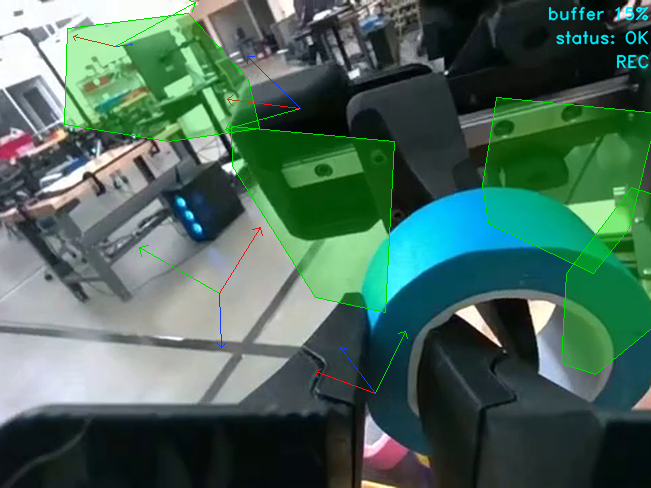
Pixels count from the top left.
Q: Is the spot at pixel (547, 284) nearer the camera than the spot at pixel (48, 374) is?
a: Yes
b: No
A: a
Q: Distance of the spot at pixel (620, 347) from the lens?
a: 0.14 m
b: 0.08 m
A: b
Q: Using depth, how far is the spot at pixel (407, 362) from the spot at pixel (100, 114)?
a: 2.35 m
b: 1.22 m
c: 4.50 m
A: c
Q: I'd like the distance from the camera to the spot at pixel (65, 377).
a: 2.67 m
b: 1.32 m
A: a
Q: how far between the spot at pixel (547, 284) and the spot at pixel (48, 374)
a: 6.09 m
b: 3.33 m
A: b
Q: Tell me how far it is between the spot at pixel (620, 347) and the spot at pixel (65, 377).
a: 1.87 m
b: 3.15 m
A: b
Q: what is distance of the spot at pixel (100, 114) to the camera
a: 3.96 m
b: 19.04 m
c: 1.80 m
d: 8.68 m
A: a
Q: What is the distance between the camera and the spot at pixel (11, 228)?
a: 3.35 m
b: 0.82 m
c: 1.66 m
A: a
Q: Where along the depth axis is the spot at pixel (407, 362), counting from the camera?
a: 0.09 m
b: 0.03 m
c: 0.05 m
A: a
